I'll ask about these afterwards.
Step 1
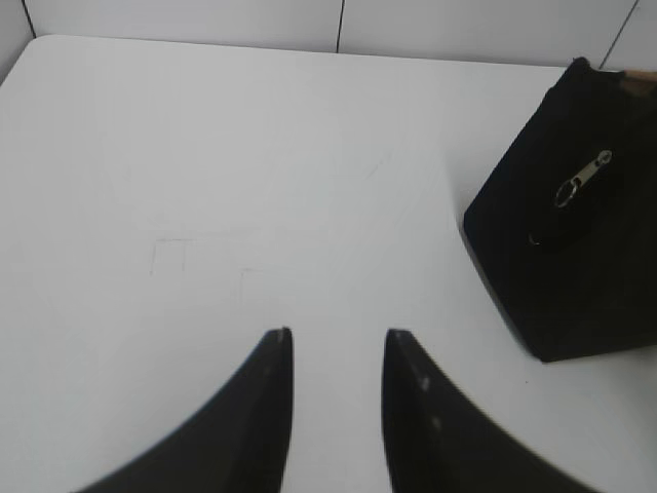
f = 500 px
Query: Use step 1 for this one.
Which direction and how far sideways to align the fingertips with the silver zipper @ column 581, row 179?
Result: Right 0.150 m.
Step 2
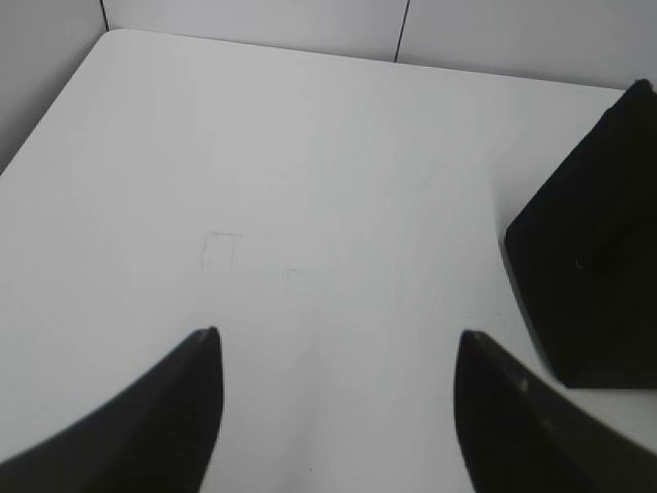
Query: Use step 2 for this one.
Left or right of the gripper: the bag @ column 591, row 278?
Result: Right.
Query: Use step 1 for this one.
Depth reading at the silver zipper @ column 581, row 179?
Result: 0.310 m.
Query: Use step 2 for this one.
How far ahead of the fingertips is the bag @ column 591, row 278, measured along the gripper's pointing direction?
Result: 0.184 m.
